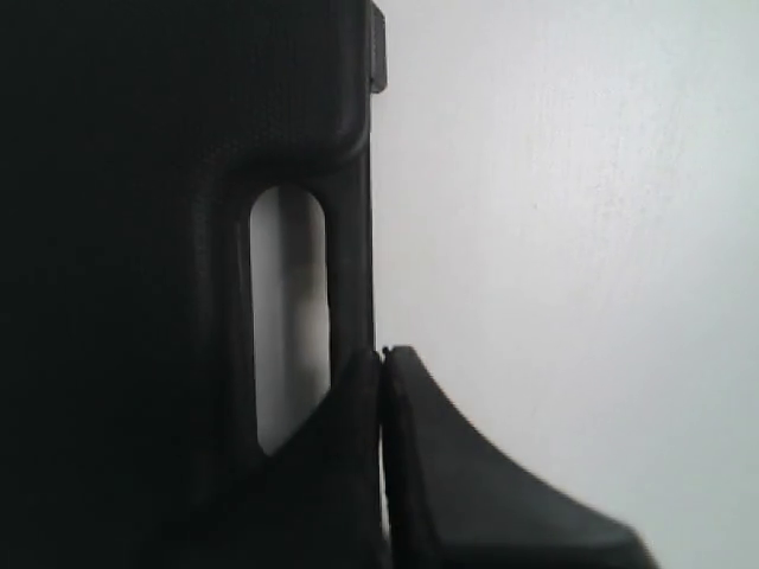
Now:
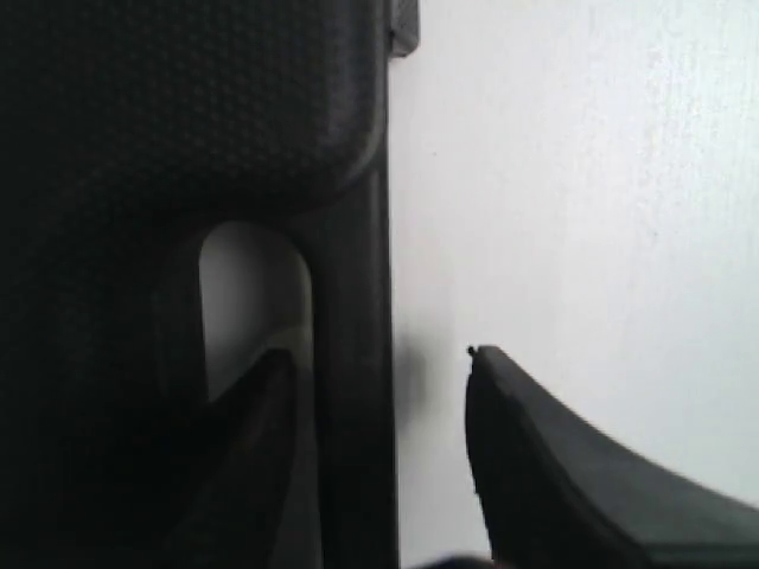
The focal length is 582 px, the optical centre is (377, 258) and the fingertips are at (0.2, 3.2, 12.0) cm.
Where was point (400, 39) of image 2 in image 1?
[375, 83]
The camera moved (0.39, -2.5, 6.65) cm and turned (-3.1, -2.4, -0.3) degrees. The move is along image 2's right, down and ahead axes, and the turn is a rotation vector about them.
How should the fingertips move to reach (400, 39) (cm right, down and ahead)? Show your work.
In image 1: (375, 83)
Lens distortion: small
With the camera's turn undone = (375, 83) rotated by (3.1, 2.4, 0.3) degrees = (401, 48)
Parallax in y = 48 − 39 = 9 px, too small to triangulate
Depth ≈ 10.8 cm
Right of the camera = (x − centre x) × depth / focal length = (400 − 377) × 10.8 / 582 = 0.4 cm
Down from the camera = (y − centre y) × depth / focal length = (39 − 258) × 10.8 / 582 = -4.1 cm
Offset = (right, down, depth) − fingertips = (0.4, -4.1, 10.8) − (0.2, 3.2, 12.0) = (0.2, -7.3, -1.2) cm
Between the fingers? no
